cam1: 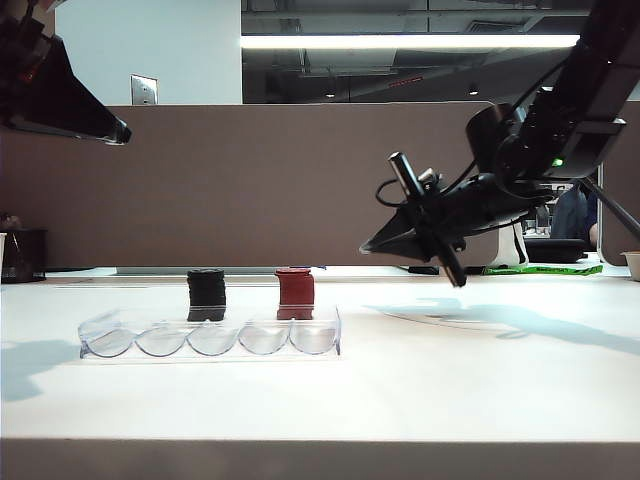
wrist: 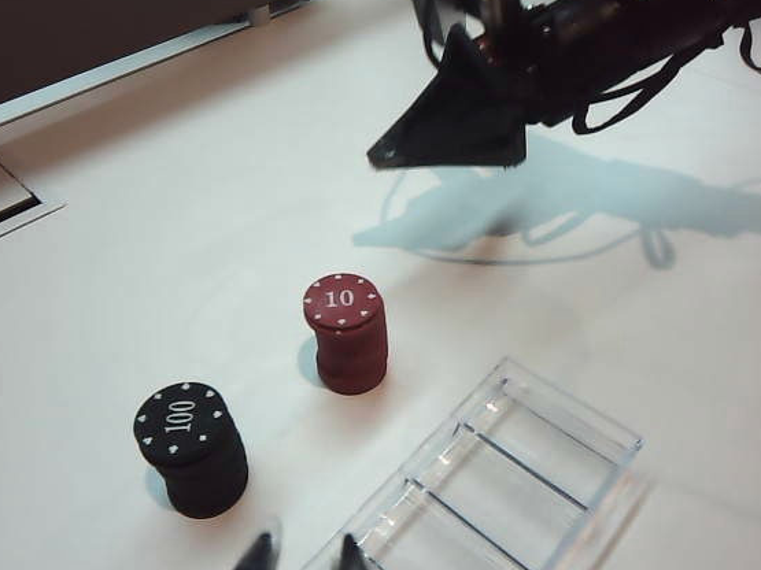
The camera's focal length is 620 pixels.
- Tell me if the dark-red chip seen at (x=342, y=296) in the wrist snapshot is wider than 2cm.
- yes
